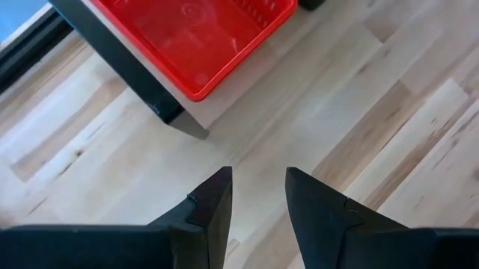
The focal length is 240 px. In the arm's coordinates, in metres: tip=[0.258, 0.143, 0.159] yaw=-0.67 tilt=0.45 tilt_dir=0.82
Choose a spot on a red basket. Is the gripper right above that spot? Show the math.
Red basket: pixel (195, 36)
Spot straight below the gripper: (245, 168)
Offset right in the picture ≈ -0.052 m
Offset up in the picture ≈ 0.133 m
Picture right, in the arm's axes = (cos(yaw), sin(yaw)) = (cos(-0.67), sin(-0.67)) = (0.784, -0.621)
Picture up, in the arm's axes = (-sin(yaw), cos(yaw)) = (0.621, 0.784)
Move = offset right × picture right + offset up × picture up = -0.052 × (0.784, -0.621) + 0.133 × (0.621, 0.784) = (0.042, 0.137) m
Target = tip + move = (0.258, 0.143) + (0.042, 0.137) = (0.300, 0.280) m
Distance to move = √(0.042² + 0.137²) = 0.143 m
Lined up (within 0.02 m)? 0.143 ≥ 0.02, so no
